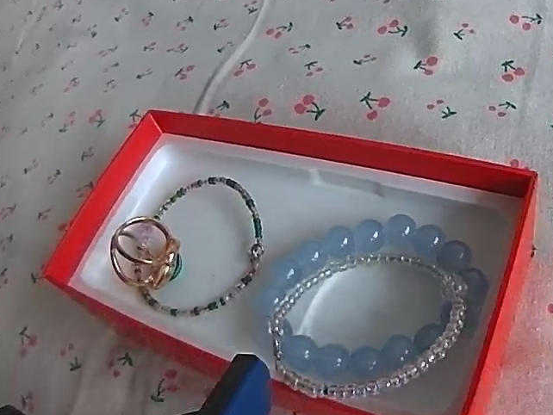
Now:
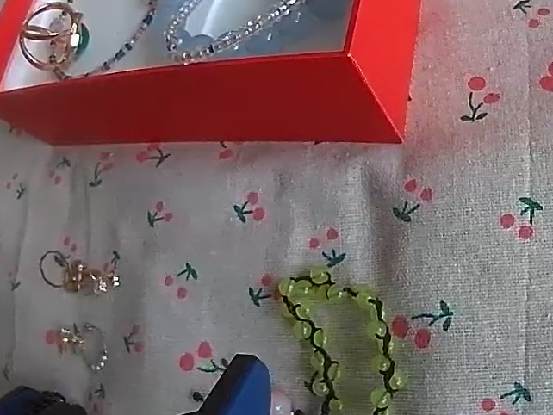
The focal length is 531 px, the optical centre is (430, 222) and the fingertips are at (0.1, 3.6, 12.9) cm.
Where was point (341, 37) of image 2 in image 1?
out of view
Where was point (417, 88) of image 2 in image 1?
out of view
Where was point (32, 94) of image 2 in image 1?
[112, 309]
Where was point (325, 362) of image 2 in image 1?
out of view
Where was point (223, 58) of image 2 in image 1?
[334, 402]
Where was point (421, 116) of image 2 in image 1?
out of view
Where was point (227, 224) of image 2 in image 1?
out of view
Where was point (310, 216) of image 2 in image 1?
out of view
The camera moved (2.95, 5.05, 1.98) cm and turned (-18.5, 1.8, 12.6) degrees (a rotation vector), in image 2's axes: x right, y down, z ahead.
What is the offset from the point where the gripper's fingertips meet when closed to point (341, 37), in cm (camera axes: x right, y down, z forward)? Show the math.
In image 1: out of view, so can't triangulate
Depth ≈ 13.7 cm
Right of the camera ≈ -2.4 cm
Down from the camera ≈ -5.1 cm
From the fingertips = (right, down, depth) - fingertips = (-2.4, -5.1, 13.7) - (0.1, 3.6, 12.9) = (-2.5, -8.7, 0.8) cm
Between the fingers? no
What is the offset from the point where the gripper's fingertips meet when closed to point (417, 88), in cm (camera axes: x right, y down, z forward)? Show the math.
In image 1: out of view, so can't triangulate
Depth ≈ 17.4 cm
Right of the camera = (x - centre x) × depth / focal length = (417 - 430) × 17.4 / 531 = -0.4 cm
Down from the camera = (y - centre y) × depth / focal length = (88 - 222) × 17.4 / 531 = -4.4 cm
From the fingertips = (right, down, depth) - fingertips = (-0.4, -4.4, 17.4) - (0.1, 3.6, 12.9) = (-0.5, -8.0, 4.5) cm
Between the fingers? no
